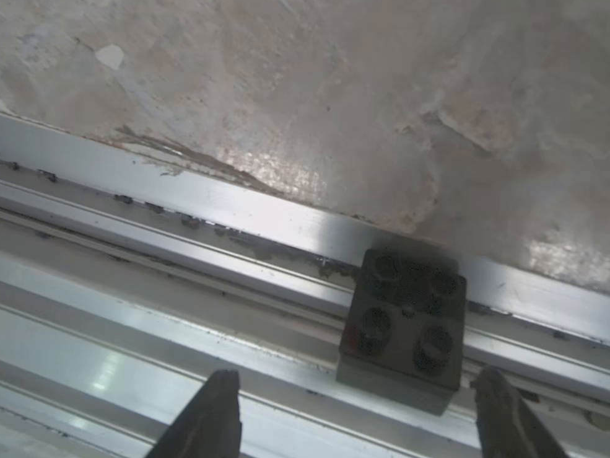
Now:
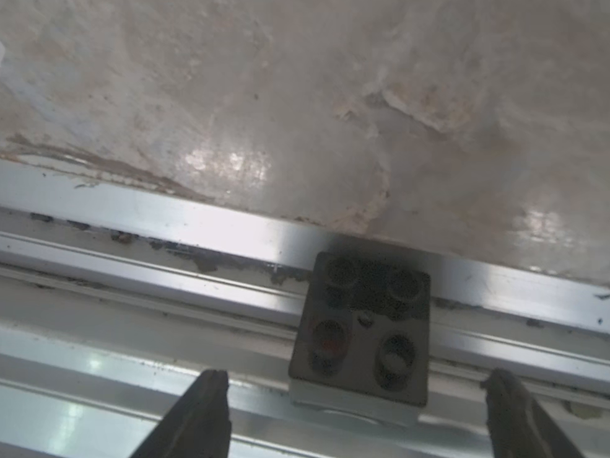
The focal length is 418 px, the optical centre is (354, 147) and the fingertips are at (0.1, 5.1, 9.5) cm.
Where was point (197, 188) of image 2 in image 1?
[270, 182]
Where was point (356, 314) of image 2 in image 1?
[399, 306]
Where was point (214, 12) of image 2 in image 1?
[300, 35]
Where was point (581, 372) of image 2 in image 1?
[603, 384]
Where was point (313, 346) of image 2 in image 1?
[361, 328]
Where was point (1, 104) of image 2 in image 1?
[114, 100]
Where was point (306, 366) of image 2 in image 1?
[353, 346]
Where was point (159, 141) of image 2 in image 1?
[242, 140]
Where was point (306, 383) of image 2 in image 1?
[353, 359]
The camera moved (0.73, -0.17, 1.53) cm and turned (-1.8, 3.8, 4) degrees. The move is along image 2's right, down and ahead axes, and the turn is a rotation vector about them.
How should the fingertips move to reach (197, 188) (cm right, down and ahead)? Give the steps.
Match in image 1: (270, 182)
Lens distortion: small
With the camera's turn undone = (270, 182) rotated by (1.8, -3.8, -4) degrees = (243, 176)
Shift in x = 243 - 197 = 46 px
Pixels from centre = 243 - 354 = -111 px
Depth = (focal length · move right - pixels from centre · move ahead) / shift = (418 · 0.73 - (-111) · 1.53) / 46 = (305.14 - (-169.83)) / 46 = 474.97 / 46 = 10.3 cm
Right of the camera = (x - centre x) · depth / focal length = (197 - 354) · 10.3 / 418 = -3.9 cm
Down from the camera = (y - centre y) · depth / focal length = (188 - 147) · 10.3 / 418 = 1.0 cm
From the fingertips = (right, down, depth) - fingertips = (-3.9, 1.0, 10.3) - (0.1, 5.1, 9.5) = (-4.0, -4.1, 0.8) cm
If I closed now, would that point be between the fingertips? no
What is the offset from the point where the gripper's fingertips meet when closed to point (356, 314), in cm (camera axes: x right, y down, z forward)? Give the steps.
Match in image 1: (399, 306)
Lens distortion: small
With the camera's turn undone = (399, 306) rotated by (1.8, -3.8, -4) degrees = (381, 288)
Shift in y = 288 - 314 = -26 px
Pixels from centre = 288 - 147 = 141 px
Depth = (focal length · move down - pixels from centre · move ahead) / shift = (418 · (-0.17) - 141 · 1.53) / (-26) = (-71.06 - 215.73) / (-26) = -286.79 / (-26) = 11.0 cm
Right of the camera ≈ 0.1 cm
Down from the camera ≈ 4.1 cm
From the fingertips = (right, down, depth) - fingertips = (0.1, 4.1, 11.0) - (0.1, 5.1, 9.5) = (0.0, -1.0, 1.5) cm
If I closed now, would that point be between the fingertips? no
